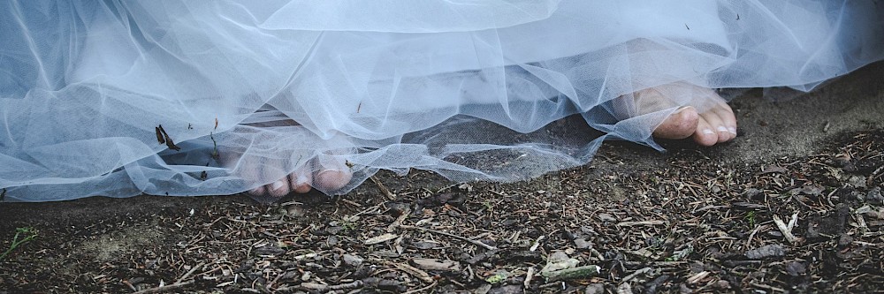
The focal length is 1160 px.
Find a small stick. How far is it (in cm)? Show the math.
Location: (451, 235)
Endpoints: (400, 225), (497, 248)
Size in the image = √((497 - 400)² + (248 - 225)²) = 100 px
Physical size ≈ 7.0 cm
Distance from the camera = focal length · physical size / size in the image = 1160 · 7.0 / 100 = 81.2 cm
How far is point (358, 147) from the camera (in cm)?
89.4
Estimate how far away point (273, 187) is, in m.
0.879
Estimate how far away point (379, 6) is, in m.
0.849
